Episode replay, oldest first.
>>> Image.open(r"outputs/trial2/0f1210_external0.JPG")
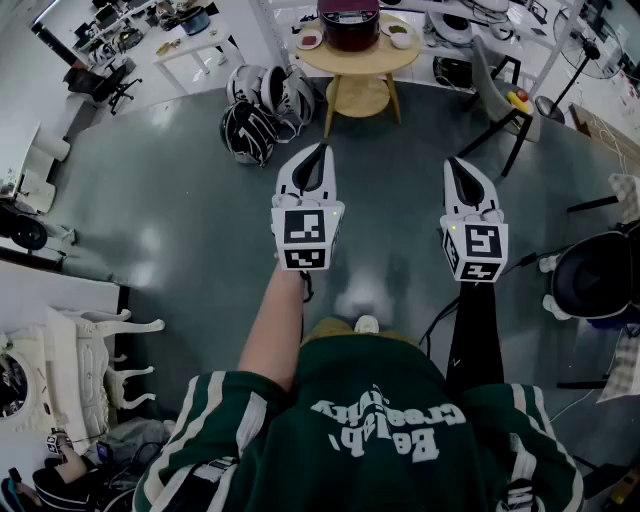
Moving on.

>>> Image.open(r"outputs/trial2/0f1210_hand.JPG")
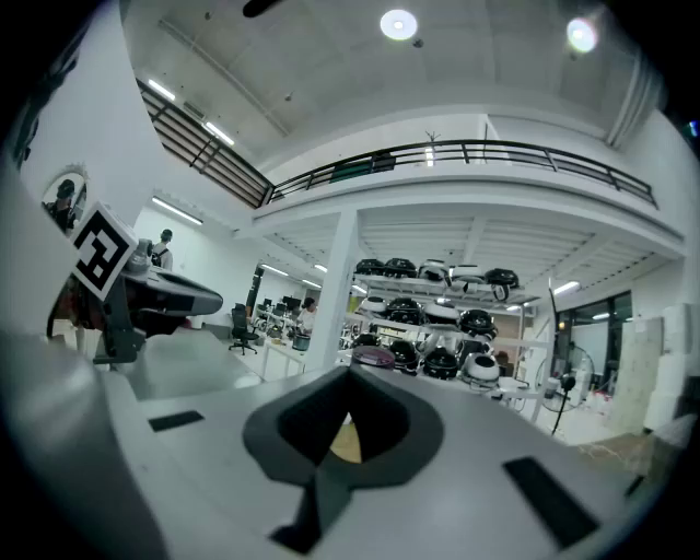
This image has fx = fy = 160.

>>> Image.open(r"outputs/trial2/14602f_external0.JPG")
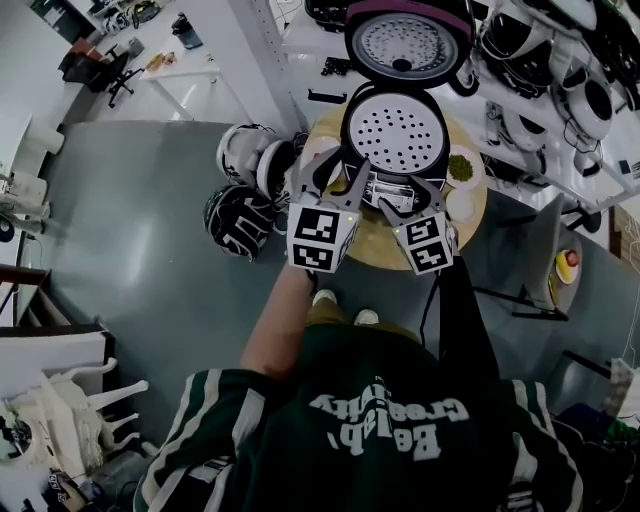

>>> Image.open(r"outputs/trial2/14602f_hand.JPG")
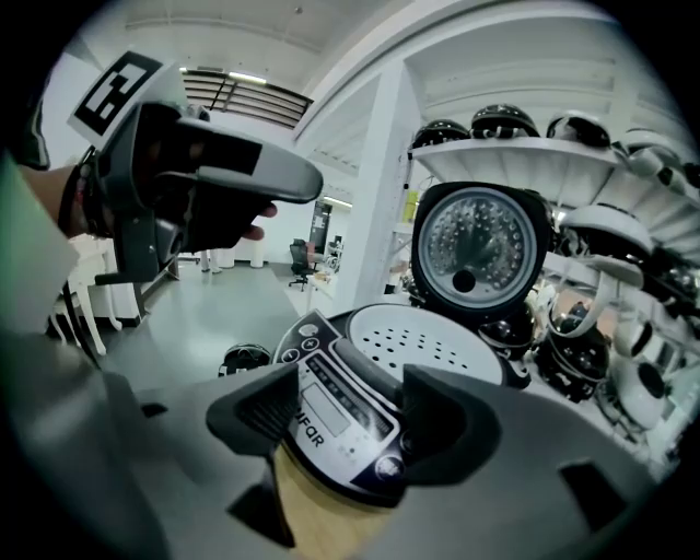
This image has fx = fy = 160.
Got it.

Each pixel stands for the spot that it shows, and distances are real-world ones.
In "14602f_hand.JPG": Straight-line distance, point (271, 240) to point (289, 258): 0.67m.
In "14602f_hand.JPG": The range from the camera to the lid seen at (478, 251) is 0.27m.
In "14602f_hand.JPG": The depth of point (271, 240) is 3.83m.
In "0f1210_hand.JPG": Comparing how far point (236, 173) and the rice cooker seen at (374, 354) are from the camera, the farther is point (236, 173).
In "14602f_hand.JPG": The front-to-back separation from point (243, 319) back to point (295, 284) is 2.06m.
